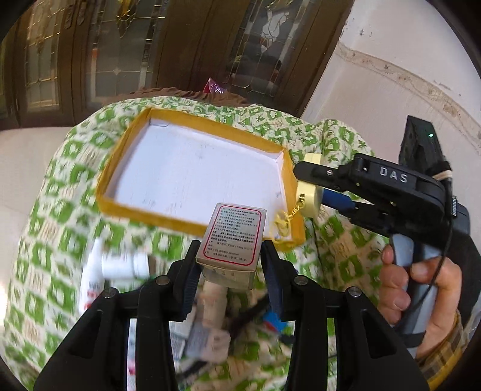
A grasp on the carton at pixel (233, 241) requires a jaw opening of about 3.6 cm.
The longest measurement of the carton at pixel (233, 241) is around 5.6 cm.
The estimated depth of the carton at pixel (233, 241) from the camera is 11.2 cm.
